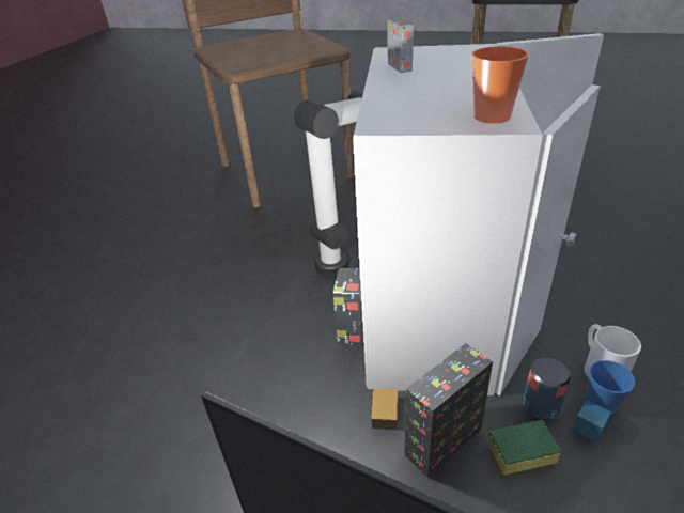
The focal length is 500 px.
depth at the cup @ column 609, row 379	1043 millimetres
3D dist the box @ column 348, row 307 to the spot at column 397, row 400	232 millimetres
nearest pick (the box @ column 348, row 307, the spot at column 392, row 184)	The spot at column 392, row 184
3D dist the spot at column 553, row 431 to the spot at column 465, row 422	205 millimetres
the spot at column 397, row 400 range from camera	1045 millimetres
